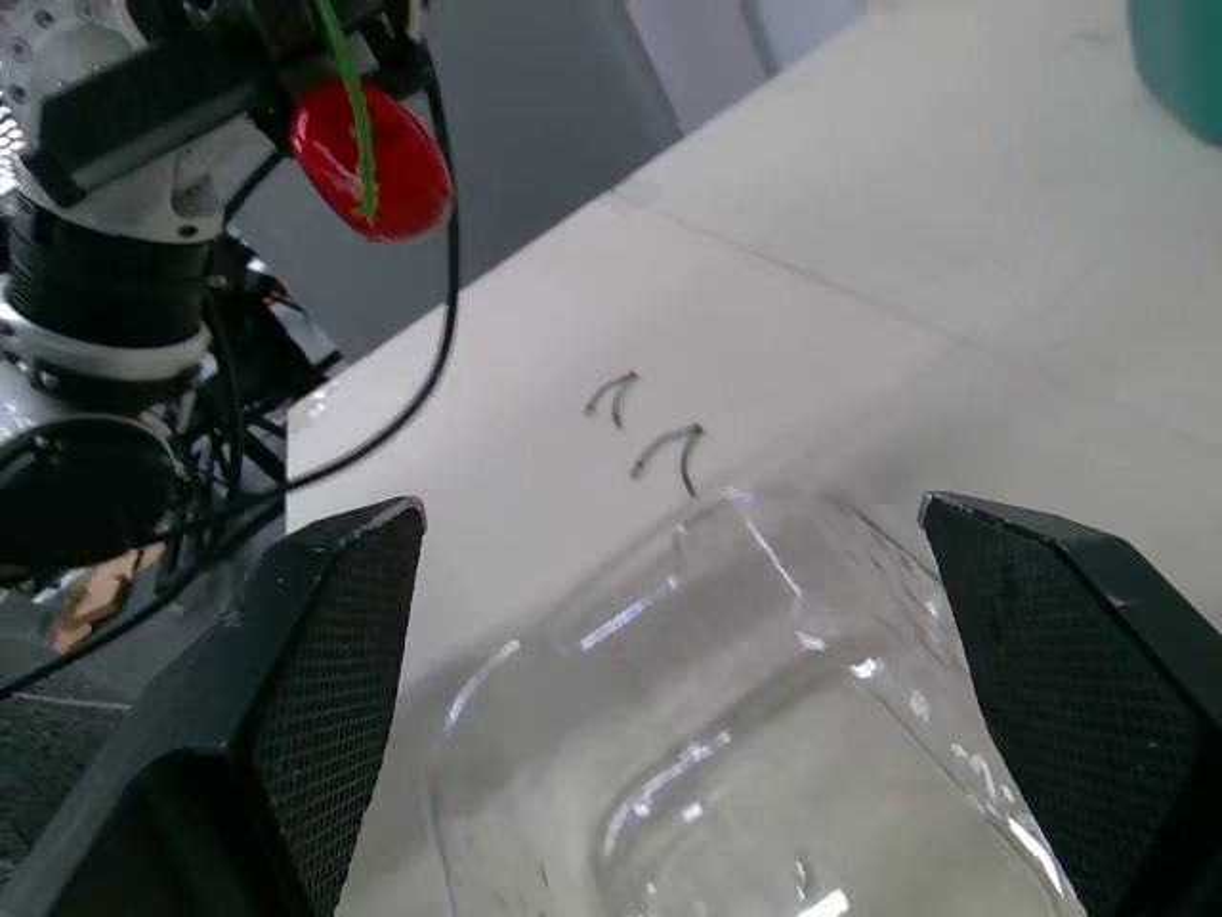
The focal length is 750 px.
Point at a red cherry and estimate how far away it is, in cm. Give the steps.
Pixel: (409, 167)
Edges: (323, 195), (421, 125)
Span in the image = sqrt((421 - 323)**2 + (195 - 125)**2) = 120 px
True span ~ 2.3 cm
Depth = focal length * true span / span in the image = 750 * 2.3 / 120 = 14.4 cm
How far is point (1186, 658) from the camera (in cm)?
6.0
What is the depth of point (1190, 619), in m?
0.064
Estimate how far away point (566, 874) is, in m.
0.259
